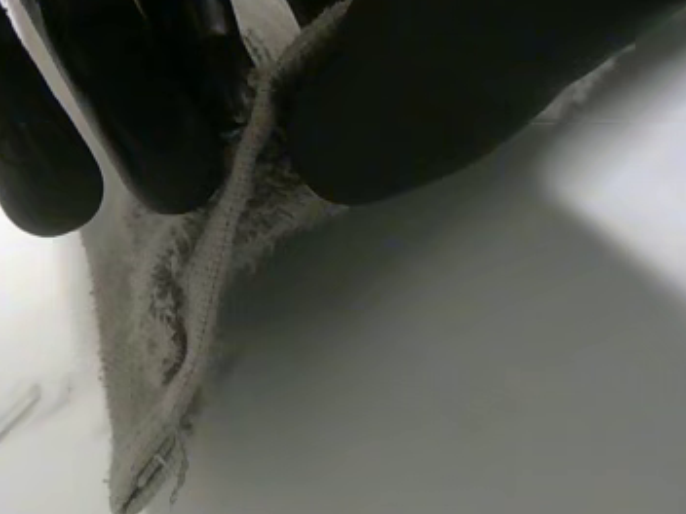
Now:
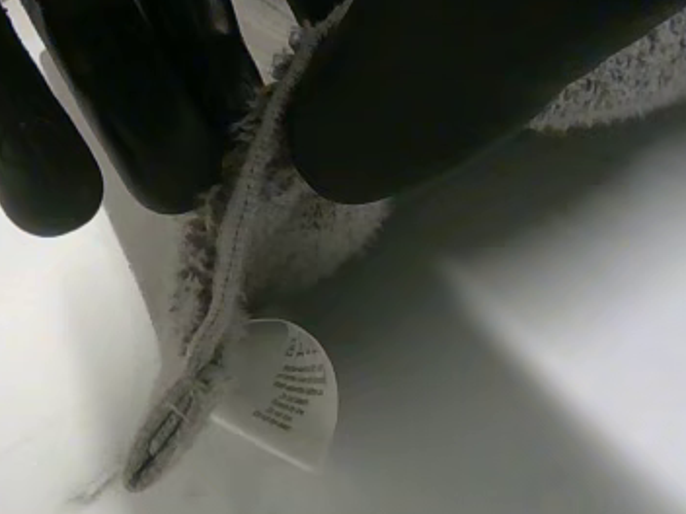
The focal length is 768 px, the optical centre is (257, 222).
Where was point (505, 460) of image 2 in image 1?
[454, 375]
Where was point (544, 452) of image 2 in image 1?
[499, 364]
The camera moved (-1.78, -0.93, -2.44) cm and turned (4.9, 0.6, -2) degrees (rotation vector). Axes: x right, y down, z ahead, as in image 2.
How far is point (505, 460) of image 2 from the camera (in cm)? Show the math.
Same point in image 1: (454, 375)
Lens distortion: small
Without the rotation = (454, 375) rotated by (-4.9, -0.6, 2) degrees = (443, 451)
Parallax in x = 443 - 505 = -62 px
Pixels from centre = 443 - 257 = 186 px
Depth = (focal length · move right - pixels from centre · move ahead) / parallax = (768 · (-1.78) - 186 · (-2.44)) / (-62) = (-1367.04 - (-453.84)) / (-62) = -913.2 / (-62) = 14.7 cm
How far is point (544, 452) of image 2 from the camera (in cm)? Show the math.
Same point in image 1: (499, 364)
Lens distortion: small
Without the rotation = (499, 364) rotated by (-4.9, -0.6, 2) degrees = (489, 441)
Parallax in x = 489 - 544 = -55 px
Pixels from centre = 489 - 257 = 232 px
Depth = (focal length · move right - pixels from centre · move ahead) / parallax = (768 · (-1.78) - 232 · (-2.44)) / (-55) = (-1367.04 - (-566.08)) / (-55) = -800.96 / (-55) = 14.6 cm
